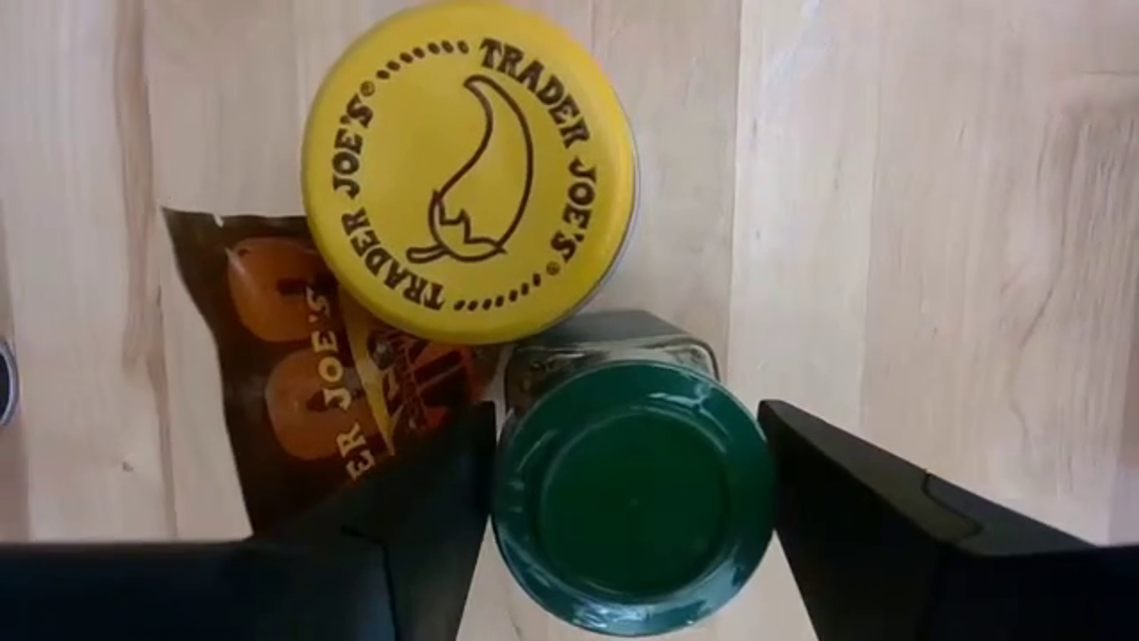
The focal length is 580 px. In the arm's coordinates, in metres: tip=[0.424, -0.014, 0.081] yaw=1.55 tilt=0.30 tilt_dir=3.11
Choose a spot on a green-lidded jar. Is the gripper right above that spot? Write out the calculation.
Green-lidded jar: pixel (634, 494)
Where the gripper would land: (628, 420)
Error right in the image ≈ -0.002 m
Error up in the image ≈ -0.006 m
Image right, in the arm's axes = (cos(yaw), sin(yaw)) = (cos(1.55), sin(1.55)) = (0.021, 1.000)
Image up, in the arm's axes = (-sin(yaw), cos(yaw)) = (-1.000, 0.021)
Move = error right · image right + error up · image up = -0.002 · (0.021, 1.000) + (-0.006) · (-1.000, 0.021) = (0.006, -0.002) m
Target = tip + move = (0.424, -0.014) + (0.006, -0.002) = (0.430, -0.016) m
Distance to move = √(0.006² + (-0.002)²) = 0.006 m
Lined up (within 0.02 m)? 0.006 < 0.02, so yes
